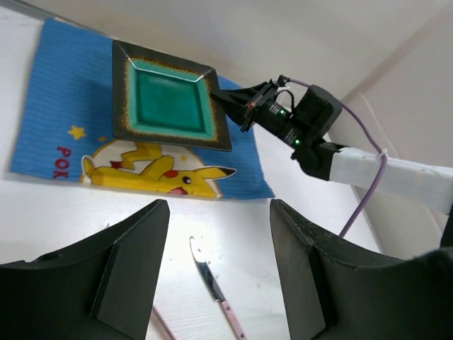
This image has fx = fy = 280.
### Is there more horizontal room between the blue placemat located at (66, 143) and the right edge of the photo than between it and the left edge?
yes

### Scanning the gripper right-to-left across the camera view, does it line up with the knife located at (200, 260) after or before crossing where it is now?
after

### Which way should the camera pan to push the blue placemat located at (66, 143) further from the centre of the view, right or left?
right

